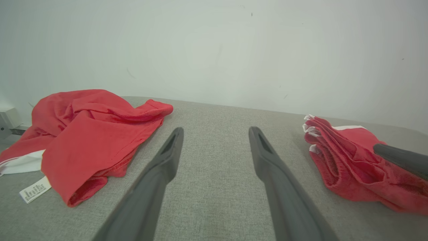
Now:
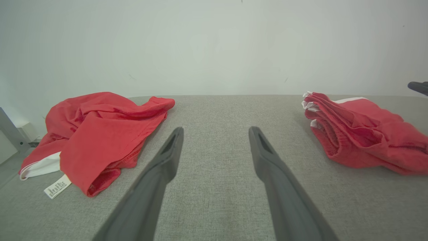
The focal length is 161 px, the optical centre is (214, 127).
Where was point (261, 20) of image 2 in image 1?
[268, 37]
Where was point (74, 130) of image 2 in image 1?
[62, 128]
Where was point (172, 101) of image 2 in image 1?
[170, 107]
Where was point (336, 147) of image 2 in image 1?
[334, 177]
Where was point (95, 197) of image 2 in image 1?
[76, 208]
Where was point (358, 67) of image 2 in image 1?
[356, 94]
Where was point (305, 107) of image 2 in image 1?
[306, 130]
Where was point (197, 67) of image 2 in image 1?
[199, 74]
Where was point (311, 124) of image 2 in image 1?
[310, 149]
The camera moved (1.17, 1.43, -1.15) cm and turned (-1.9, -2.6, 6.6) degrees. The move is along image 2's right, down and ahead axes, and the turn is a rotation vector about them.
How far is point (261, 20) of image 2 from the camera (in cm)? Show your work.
In image 1: (268, 37)
Lens distortion: small
With the camera's turn undone = (268, 37) rotated by (1.9, 2.6, -6.6) degrees = (266, 22)
Shift in x = 266 - 261 = 5 px, too small to triangulate
Estimated depth ≈ 51.5 cm
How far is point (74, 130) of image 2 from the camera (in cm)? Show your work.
In image 1: (62, 128)
Lens distortion: too large to triangulate
Estimated depth ≈ 25.9 cm
